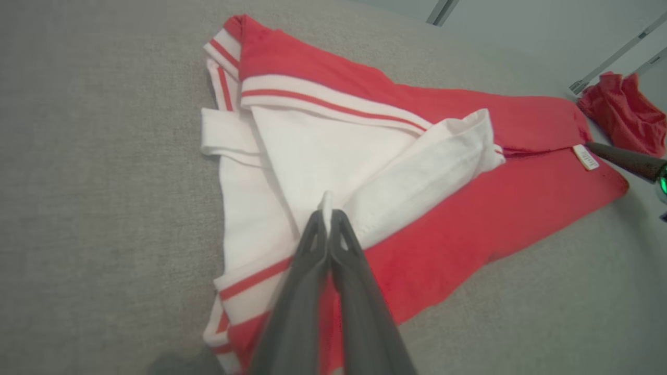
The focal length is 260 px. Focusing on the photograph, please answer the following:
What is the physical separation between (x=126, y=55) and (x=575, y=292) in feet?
1.159

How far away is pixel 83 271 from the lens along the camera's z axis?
0.091m

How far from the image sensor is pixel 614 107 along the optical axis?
365 mm

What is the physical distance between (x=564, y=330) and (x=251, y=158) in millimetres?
240

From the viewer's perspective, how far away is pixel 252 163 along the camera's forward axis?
0.126 metres

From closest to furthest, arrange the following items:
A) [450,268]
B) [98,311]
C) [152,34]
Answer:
1. [98,311]
2. [450,268]
3. [152,34]

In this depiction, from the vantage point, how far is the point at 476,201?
17.0cm

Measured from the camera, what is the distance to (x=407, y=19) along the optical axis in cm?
34.5

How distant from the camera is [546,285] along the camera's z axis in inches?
7.14

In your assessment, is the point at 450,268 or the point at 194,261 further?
the point at 450,268

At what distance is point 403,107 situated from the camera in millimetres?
156

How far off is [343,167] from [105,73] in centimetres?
14.0

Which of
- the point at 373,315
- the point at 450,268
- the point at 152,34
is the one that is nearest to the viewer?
the point at 373,315

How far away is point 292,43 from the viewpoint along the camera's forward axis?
140 millimetres

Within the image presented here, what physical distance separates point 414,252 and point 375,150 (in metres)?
0.057

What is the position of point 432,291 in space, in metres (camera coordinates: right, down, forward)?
(0.048, 0.045, 0.123)

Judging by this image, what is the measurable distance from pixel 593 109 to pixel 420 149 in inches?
18.95

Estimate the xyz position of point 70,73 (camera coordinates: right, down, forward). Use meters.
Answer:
(-0.139, -0.067, 0.125)

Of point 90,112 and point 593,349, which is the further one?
point 593,349

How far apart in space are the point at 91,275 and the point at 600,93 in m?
0.628

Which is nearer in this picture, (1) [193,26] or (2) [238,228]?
(2) [238,228]

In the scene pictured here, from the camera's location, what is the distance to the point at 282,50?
0.135 m

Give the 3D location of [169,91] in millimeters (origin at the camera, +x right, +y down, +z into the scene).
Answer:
(-93, -61, 140)
